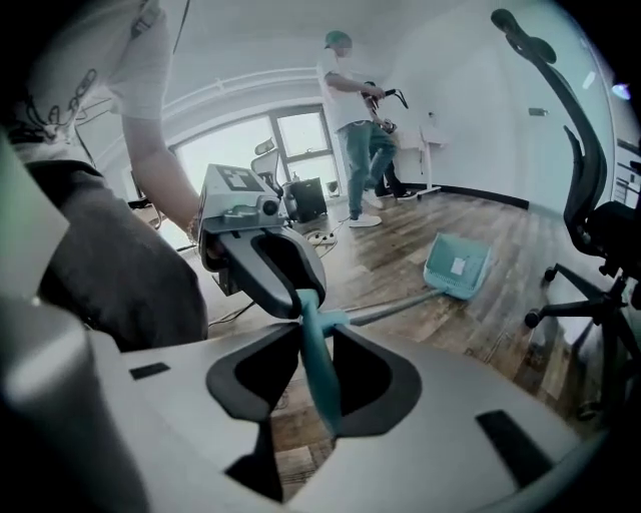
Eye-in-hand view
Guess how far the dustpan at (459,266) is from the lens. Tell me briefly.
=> 1.6 ft or so.
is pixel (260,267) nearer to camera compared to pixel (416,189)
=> Yes
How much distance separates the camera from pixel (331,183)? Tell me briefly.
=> About 8.4 ft from the camera.
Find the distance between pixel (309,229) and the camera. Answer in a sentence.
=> The camera is 5.3 ft from pixel (309,229).
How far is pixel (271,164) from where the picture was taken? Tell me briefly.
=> About 5.7 ft from the camera.
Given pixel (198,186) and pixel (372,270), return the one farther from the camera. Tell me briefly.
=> Farther: pixel (198,186)
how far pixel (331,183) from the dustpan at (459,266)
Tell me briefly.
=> 8.0 ft
